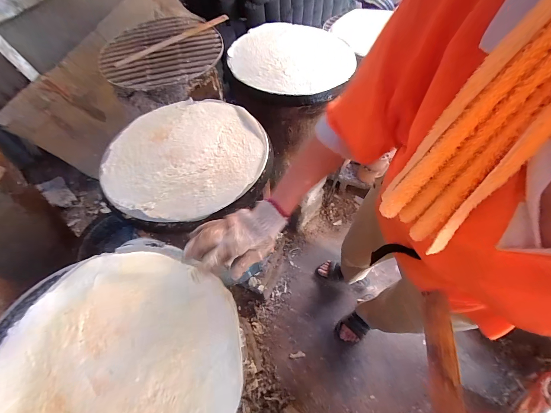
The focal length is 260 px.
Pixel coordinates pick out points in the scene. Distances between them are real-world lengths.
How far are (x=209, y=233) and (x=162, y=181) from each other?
0.205 m

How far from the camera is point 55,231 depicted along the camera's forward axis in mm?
1025

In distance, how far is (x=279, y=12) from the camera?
142.4cm

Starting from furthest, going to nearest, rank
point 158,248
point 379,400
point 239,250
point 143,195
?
point 379,400
point 143,195
point 158,248
point 239,250

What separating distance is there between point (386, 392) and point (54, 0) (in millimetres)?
2234

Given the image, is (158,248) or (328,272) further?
(328,272)

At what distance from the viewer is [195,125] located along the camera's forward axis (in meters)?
0.622

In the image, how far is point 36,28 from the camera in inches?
48.53

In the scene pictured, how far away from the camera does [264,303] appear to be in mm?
1150

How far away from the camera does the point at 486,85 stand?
15.9 cm

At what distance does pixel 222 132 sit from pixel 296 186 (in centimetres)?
28.5

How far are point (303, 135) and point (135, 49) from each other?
1.959 feet

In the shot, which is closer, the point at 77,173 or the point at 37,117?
the point at 37,117

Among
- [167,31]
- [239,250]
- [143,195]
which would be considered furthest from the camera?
[167,31]

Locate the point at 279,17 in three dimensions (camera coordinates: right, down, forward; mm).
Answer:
(23, -1070, 1453)

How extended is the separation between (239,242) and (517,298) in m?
0.331

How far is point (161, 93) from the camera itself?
0.804m

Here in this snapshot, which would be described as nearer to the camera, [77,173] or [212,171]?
[212,171]

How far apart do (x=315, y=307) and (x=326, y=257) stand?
24.7 centimetres

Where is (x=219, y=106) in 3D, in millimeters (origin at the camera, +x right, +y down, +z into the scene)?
(-145, -260, 669)

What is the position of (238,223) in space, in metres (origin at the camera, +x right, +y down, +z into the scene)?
(-0.059, 0.028, 0.416)

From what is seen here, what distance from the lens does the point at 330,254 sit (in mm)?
1276

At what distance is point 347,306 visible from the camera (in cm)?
115.2
